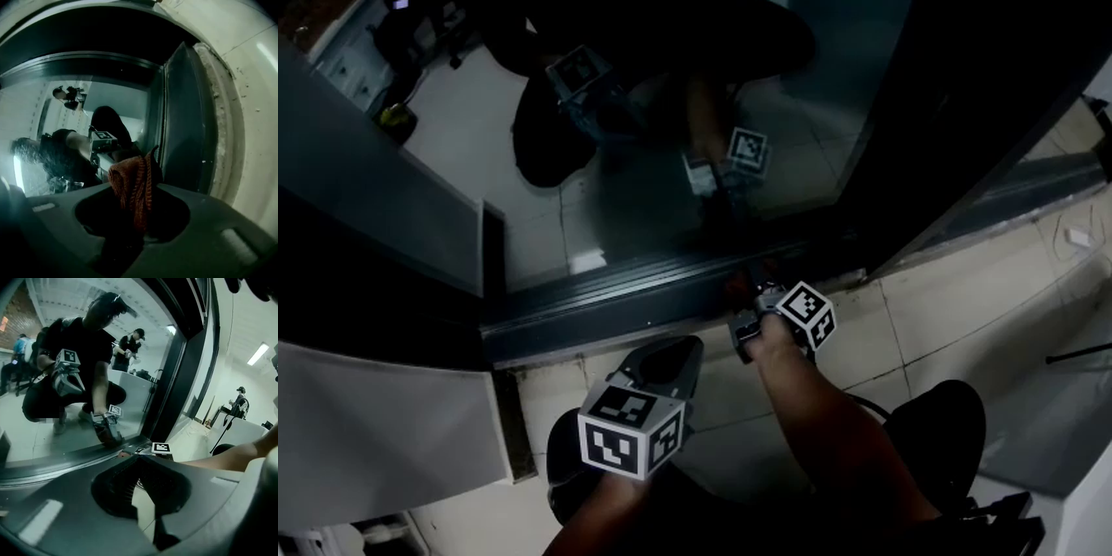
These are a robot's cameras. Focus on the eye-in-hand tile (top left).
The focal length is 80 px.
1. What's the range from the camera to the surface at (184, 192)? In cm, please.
Its depth is about 6.5 cm.
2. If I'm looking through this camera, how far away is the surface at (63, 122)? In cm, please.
Its depth is about 267.4 cm.
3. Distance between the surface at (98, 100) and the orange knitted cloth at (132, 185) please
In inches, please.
approx 28.8 in
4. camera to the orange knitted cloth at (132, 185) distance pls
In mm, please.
Maybe 77 mm.
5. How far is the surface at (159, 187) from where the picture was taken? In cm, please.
7.9 cm or so.
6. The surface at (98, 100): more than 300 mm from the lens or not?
yep
